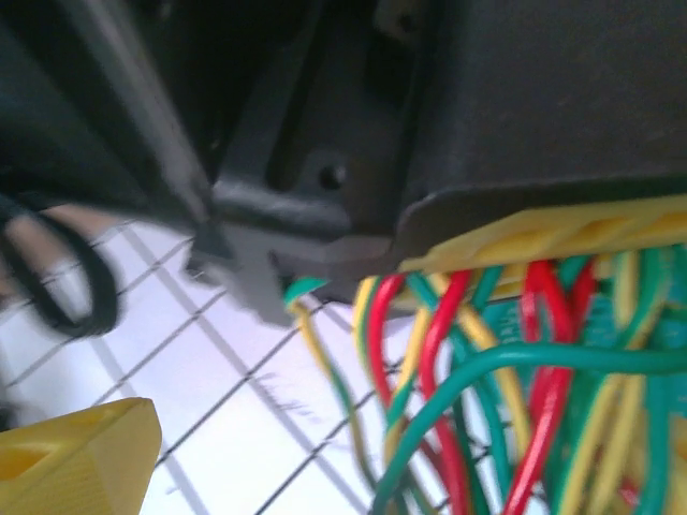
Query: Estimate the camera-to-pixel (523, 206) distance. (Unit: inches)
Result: From the viewpoint of this photo, pixel (523, 206) is 1.7 in away.
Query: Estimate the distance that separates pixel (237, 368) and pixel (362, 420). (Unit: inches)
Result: The direct distance between pixel (237, 368) and pixel (362, 420) works out to 5.3 in.
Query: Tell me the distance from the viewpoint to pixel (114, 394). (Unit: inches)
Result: From the lens, pixel (114, 394) is about 17.0 in away.
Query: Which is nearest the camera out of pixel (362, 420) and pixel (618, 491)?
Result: Of pixel (362, 420) and pixel (618, 491), nearest the camera position is pixel (618, 491).
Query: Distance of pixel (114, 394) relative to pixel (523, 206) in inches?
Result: Measured in 3D, the distance from pixel (523, 206) to pixel (114, 394) is 19.1 in.
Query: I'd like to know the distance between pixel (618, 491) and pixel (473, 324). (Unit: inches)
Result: The segment joining pixel (618, 491) and pixel (473, 324) has a length of 1.5 in.
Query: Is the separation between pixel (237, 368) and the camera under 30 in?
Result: yes
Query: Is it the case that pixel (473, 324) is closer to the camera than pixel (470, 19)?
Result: no
